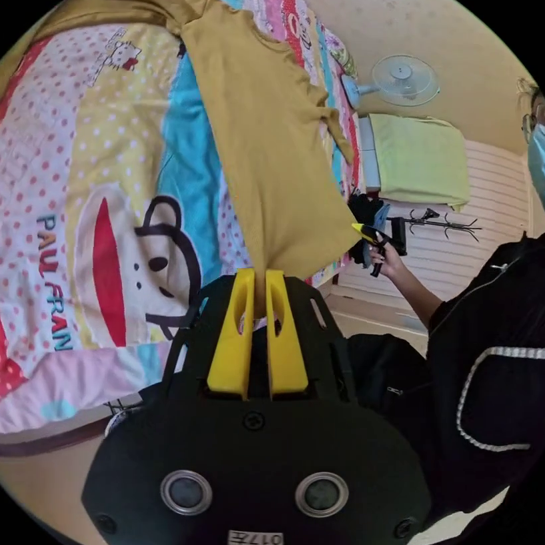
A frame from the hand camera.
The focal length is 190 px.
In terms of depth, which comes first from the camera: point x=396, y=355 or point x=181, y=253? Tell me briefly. That would be point x=181, y=253.
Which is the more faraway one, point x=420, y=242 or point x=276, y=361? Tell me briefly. I think point x=420, y=242.
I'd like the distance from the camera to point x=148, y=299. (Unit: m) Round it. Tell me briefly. Around 0.15 m.
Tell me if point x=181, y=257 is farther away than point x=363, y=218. nope
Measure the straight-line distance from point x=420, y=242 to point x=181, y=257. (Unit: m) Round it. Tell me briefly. The distance is about 2.12 m.
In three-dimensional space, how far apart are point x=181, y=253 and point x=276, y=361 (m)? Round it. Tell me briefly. The distance is about 0.16 m.
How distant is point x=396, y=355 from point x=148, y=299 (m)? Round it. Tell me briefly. roughly 0.36 m
